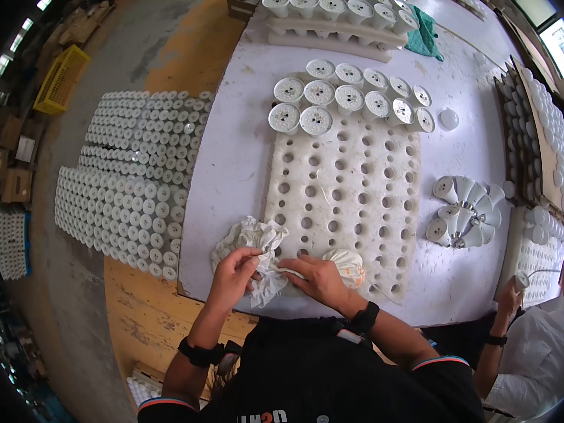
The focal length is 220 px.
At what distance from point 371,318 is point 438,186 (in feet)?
1.34

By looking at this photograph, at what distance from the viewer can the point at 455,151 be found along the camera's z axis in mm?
493

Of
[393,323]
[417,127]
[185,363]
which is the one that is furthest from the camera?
[417,127]

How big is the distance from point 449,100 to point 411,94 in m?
0.27

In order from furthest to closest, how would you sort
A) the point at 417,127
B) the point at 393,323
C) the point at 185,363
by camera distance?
the point at 417,127, the point at 393,323, the point at 185,363

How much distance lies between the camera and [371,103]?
40.5cm

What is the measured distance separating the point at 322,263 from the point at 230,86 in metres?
0.51

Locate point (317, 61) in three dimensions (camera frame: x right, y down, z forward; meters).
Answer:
(0.080, -0.355, 0.417)

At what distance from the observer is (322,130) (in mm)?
411

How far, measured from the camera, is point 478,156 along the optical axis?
48.7cm

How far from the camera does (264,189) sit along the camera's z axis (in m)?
0.51

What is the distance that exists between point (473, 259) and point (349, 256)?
0.49 metres

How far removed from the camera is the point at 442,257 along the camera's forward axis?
48.4 cm

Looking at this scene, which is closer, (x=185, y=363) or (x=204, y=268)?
(x=185, y=363)

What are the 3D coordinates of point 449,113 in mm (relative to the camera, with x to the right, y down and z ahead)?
(520, -309, 477)

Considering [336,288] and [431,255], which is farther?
[431,255]

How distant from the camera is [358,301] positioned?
0.34m

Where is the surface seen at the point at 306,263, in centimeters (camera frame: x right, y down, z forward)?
(4.0, 8.4, 34.4)

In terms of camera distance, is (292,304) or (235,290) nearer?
(235,290)

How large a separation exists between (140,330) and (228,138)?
178.0 cm

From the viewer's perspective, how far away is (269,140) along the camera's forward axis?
0.50 m

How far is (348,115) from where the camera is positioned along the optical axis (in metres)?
0.46

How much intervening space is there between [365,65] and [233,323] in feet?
4.87
